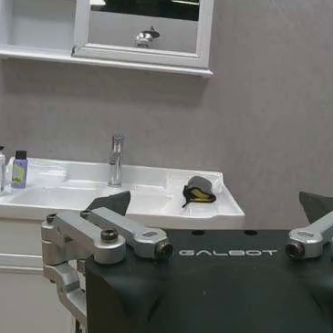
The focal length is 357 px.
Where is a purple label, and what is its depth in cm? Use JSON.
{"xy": [18, 170], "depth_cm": 116.1}
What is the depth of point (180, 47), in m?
1.310
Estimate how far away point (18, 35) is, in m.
1.339
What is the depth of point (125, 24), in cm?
129.0
